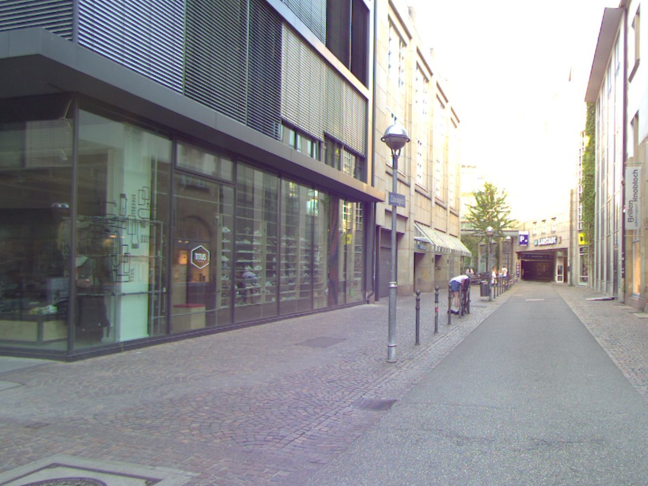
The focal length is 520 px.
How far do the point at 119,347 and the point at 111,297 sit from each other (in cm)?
97

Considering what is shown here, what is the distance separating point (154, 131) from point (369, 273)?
37.5 ft

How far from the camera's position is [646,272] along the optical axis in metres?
16.4

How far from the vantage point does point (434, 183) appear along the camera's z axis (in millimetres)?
34362

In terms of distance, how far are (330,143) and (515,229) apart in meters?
40.9

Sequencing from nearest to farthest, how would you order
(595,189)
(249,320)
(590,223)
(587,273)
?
(249,320) → (595,189) → (590,223) → (587,273)

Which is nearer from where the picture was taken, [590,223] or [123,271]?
[123,271]

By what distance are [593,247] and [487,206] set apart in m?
11.8

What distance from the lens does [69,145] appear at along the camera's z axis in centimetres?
1012

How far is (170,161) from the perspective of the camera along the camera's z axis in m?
10.1

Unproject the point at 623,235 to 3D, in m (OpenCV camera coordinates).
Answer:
(12.52, -0.33, 20.22)

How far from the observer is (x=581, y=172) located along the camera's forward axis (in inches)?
1322

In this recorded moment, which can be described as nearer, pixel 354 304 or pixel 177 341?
pixel 177 341

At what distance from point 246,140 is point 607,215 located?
2015cm

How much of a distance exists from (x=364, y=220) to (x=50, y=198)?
13.1 m

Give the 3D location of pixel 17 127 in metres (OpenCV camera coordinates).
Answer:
(-5.61, -2.05, 10.53)

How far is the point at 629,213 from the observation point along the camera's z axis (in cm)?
1709

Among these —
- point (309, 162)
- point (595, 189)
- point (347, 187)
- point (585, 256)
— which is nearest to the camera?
point (309, 162)

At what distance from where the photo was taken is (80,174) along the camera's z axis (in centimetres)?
1444

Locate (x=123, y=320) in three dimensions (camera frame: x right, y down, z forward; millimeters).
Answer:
(-3473, 1308, 9642)

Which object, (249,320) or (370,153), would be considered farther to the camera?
(370,153)

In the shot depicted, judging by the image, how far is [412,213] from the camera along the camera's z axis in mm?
27725

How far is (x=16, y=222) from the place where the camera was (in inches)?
907
